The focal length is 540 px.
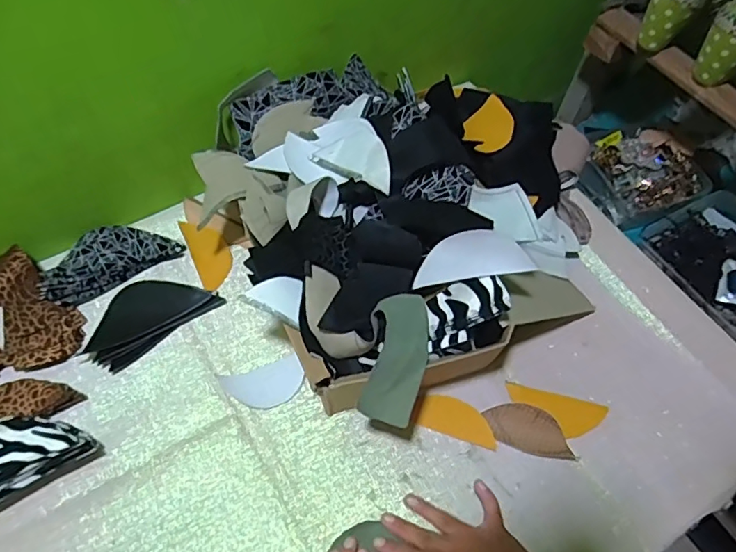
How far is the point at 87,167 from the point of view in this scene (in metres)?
0.571

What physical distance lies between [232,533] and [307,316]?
0.212 meters

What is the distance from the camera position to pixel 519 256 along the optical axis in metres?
0.478

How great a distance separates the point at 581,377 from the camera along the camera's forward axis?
598mm

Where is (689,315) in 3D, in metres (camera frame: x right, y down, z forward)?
(0.370, 0.045, 0.618)

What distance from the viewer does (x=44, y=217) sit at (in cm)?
58.2

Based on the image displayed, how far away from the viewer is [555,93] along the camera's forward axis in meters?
0.953

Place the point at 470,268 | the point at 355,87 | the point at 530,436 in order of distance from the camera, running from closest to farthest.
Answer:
1. the point at 470,268
2. the point at 530,436
3. the point at 355,87

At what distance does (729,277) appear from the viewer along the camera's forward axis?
0.731 meters

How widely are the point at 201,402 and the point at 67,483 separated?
138mm

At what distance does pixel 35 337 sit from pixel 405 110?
17.37 inches

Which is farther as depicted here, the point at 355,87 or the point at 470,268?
the point at 355,87

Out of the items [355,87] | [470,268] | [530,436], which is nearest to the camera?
[470,268]

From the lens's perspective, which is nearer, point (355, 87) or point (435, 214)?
point (435, 214)

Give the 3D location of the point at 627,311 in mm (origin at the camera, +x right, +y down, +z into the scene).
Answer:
(302, 41, 625)

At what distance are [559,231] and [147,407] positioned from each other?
49.6 centimetres

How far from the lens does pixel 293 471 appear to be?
52.6cm

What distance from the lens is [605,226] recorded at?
66.3cm

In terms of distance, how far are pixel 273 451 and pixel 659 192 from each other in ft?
2.217

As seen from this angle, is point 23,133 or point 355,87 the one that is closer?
point 23,133

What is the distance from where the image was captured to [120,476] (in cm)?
51.4

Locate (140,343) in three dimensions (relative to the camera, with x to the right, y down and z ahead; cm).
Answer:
(-24.4, 7.3, 57.8)

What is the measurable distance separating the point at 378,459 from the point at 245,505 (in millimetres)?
133
